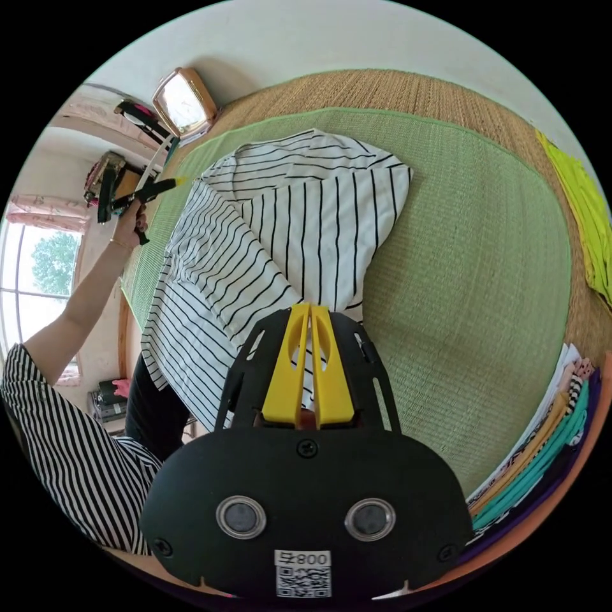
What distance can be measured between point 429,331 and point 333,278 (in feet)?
0.430

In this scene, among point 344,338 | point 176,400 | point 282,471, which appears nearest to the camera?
point 282,471

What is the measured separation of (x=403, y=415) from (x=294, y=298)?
20.9 centimetres

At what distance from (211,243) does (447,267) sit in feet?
1.331

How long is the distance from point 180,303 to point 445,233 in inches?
20.65

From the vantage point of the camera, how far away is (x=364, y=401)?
6.3 centimetres

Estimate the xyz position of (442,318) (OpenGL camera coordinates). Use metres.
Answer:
(0.158, -0.009, -0.169)

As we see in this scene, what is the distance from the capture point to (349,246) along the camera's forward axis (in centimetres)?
20.7

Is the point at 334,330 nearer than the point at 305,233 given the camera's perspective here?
Yes

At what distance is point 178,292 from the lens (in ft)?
1.258

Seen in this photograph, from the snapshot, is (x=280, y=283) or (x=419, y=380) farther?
(x=280, y=283)

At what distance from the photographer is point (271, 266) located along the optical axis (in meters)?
0.261

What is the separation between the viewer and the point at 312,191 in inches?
9.43

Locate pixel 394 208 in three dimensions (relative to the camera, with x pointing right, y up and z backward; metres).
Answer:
(0.115, 0.130, -0.189)

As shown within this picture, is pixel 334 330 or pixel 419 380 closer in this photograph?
pixel 334 330

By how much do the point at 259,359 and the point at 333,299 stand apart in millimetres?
149

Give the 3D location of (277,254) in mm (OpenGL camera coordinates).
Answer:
(-41, 86, -260)

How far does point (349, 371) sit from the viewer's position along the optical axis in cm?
7.5

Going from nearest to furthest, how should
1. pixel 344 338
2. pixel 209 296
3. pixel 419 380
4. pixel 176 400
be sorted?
pixel 344 338 < pixel 419 380 < pixel 209 296 < pixel 176 400

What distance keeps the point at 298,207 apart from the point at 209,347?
295 mm

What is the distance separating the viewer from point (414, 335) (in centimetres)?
18.3

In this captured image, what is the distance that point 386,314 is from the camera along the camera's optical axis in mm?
199

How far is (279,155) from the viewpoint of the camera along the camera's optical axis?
27.2 centimetres
